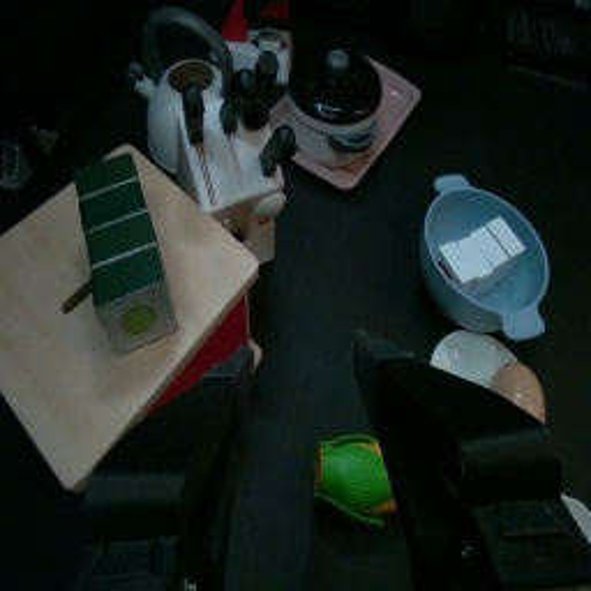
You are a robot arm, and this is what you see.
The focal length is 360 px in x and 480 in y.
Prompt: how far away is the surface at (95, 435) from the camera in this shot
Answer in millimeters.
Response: 210 millimeters.

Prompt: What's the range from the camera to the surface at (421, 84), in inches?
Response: 23.1 inches.

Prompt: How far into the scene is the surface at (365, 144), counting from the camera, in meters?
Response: 0.472 meters.

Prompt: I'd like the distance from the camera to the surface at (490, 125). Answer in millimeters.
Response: 550 millimeters.

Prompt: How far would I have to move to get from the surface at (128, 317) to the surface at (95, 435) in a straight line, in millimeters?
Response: 54 millimeters.

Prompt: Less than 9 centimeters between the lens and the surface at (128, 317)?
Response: No.

